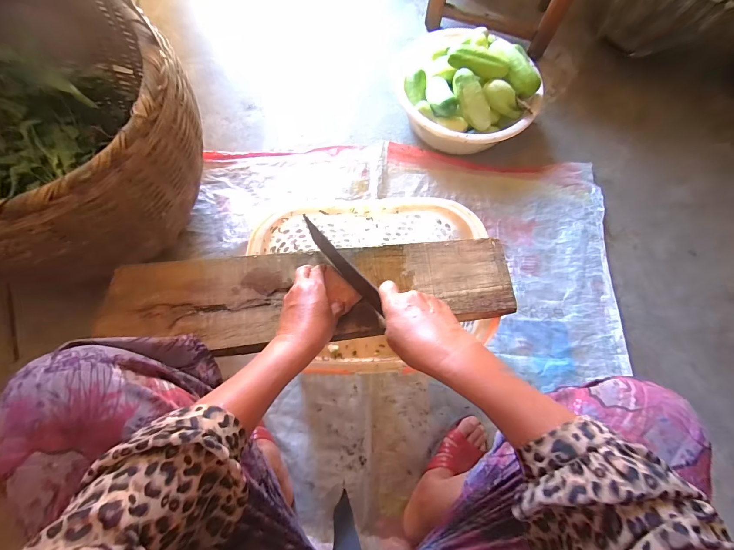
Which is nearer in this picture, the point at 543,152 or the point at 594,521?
the point at 594,521

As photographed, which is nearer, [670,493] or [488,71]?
[670,493]

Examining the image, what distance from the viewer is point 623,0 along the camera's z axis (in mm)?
955

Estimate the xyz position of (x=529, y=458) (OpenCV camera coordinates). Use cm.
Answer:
(13.9, 15.7, 28.7)

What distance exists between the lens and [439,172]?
0.894m

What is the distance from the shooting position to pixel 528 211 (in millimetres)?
850

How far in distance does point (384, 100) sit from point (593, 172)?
0.618 m

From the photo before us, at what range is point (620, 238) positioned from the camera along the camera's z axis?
848mm

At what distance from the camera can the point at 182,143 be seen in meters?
0.534

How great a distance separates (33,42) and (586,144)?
1367 mm

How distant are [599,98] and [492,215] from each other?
0.699m

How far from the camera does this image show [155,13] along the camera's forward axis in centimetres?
107.5

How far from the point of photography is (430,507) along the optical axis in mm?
544

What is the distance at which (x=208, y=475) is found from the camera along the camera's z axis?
0.916ft

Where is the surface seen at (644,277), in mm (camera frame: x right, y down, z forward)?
(669, 7, 809)

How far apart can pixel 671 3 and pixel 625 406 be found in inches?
43.52

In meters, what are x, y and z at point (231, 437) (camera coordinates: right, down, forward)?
(-0.121, 0.144, 0.298)

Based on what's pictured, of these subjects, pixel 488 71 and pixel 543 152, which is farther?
pixel 543 152

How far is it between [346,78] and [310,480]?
1050 millimetres

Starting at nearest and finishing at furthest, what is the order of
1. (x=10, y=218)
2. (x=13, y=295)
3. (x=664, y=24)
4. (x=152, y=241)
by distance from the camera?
(x=10, y=218) → (x=152, y=241) → (x=13, y=295) → (x=664, y=24)

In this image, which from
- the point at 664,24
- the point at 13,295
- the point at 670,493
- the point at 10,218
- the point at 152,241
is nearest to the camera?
the point at 670,493

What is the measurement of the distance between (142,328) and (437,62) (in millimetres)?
939

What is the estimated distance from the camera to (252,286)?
1.691ft
